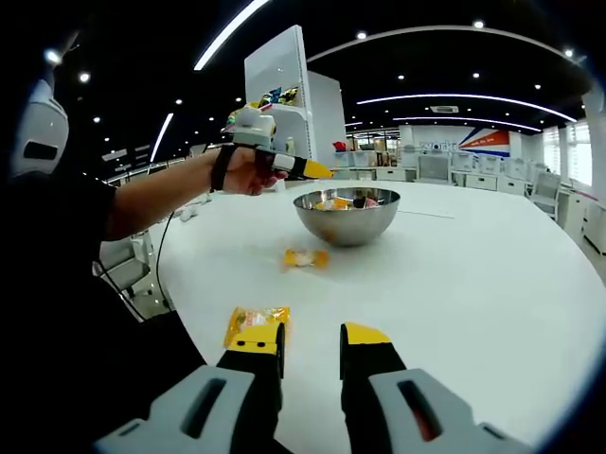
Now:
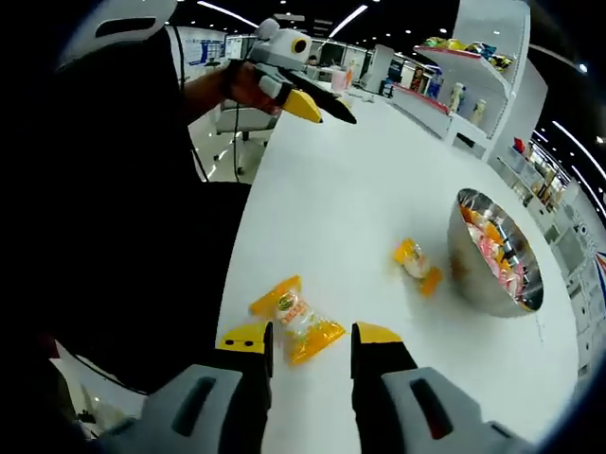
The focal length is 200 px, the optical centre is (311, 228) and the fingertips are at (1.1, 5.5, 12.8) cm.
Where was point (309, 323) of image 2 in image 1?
[263, 317]
